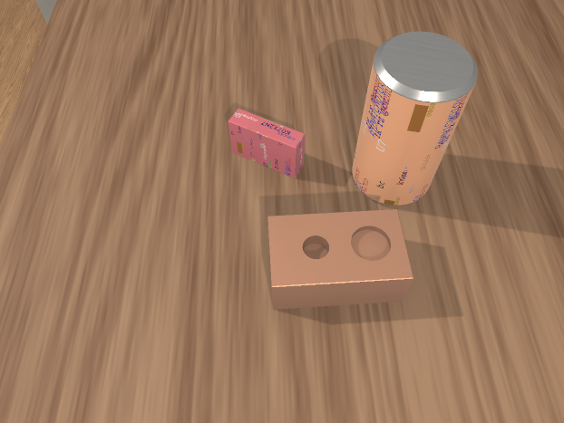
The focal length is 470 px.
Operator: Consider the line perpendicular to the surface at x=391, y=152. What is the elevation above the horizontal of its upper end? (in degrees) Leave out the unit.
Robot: 0
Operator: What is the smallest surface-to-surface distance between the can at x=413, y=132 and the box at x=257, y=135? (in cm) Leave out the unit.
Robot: 4.1
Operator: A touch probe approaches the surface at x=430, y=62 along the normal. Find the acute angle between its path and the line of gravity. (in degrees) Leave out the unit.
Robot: 0
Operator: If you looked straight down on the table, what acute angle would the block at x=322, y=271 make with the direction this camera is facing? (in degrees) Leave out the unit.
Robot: 87
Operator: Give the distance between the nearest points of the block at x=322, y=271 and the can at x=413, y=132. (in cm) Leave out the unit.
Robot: 2.7
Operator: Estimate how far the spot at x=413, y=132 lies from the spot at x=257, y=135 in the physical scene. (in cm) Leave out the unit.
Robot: 12.7
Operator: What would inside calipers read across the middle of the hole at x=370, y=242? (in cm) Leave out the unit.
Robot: 2.7
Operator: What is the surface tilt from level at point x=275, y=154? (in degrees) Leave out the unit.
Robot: 90
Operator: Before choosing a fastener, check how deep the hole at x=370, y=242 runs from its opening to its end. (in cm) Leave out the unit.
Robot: 0.5
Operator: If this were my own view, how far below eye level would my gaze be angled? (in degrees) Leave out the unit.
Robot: 57
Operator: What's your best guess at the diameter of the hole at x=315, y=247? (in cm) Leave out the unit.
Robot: 1.8
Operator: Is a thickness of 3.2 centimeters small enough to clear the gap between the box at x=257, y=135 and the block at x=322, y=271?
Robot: yes
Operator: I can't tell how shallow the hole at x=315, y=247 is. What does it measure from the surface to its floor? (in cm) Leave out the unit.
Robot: 1.2
